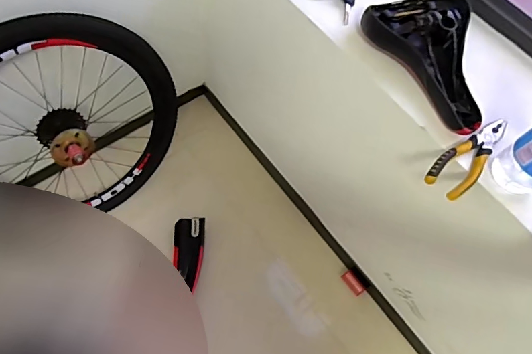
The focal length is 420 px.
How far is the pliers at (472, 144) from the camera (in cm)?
59.8
